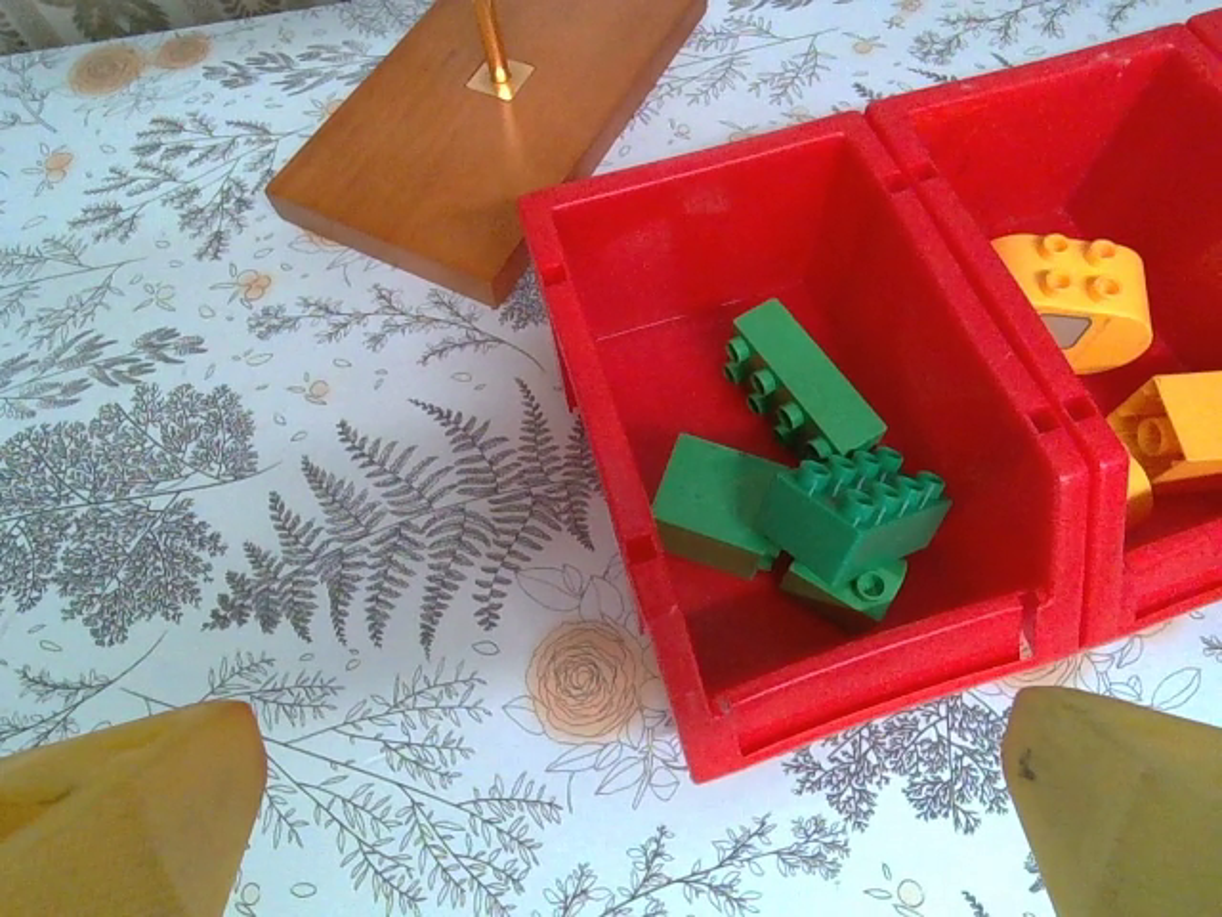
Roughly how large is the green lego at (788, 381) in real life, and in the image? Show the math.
True size ≈ 6.2 cm
Edge pixels: (735, 320), (848, 450)
Size in pixels = sqrt((848 - 735)^2 + (450 - 320)^2) = 172 px
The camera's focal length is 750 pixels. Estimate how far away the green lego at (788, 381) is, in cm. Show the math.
Depth = focal length * true size / size in pixels = 750 * 6.2 / 172 = 27.0 cm
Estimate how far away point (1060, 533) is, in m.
0.197
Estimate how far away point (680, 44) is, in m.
0.375
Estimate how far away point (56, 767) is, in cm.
7.5
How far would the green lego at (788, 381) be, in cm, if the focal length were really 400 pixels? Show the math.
Depth = focal length * true size / size in pixels = 400 * 6.2 / 172 = 14.4 cm
